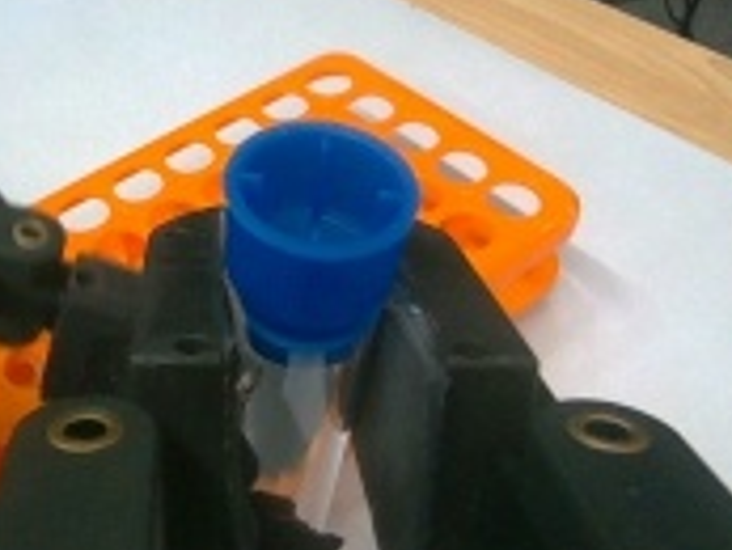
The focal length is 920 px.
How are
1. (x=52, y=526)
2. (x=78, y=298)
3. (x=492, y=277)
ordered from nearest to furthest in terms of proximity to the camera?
(x=52, y=526)
(x=78, y=298)
(x=492, y=277)

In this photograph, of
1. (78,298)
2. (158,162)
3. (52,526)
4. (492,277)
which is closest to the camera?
(52,526)

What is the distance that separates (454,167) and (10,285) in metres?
0.273

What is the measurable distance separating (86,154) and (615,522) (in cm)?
36.6

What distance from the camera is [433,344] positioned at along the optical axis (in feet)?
0.254

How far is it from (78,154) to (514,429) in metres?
0.353

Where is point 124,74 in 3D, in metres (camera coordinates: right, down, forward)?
(-0.118, -0.099, 0.436)

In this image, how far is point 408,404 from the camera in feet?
0.263

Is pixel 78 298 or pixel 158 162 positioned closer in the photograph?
pixel 78 298

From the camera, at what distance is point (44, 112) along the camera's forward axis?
41.4cm

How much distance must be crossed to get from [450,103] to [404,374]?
358mm

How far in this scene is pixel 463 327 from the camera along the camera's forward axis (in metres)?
0.079

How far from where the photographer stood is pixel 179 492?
0.075m

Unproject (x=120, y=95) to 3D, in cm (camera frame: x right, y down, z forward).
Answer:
(-11.7, -8.6, 42.4)

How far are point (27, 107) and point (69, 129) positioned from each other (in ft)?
0.093

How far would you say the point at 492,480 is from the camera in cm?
7.9

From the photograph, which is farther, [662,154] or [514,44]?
[514,44]

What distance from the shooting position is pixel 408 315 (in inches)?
3.22

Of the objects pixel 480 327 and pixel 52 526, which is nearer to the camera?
pixel 52 526

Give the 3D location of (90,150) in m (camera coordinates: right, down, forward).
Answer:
(-0.123, -0.056, 0.396)

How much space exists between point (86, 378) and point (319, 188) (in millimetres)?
65

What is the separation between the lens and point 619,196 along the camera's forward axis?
1.278 ft

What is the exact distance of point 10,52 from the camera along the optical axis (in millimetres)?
447
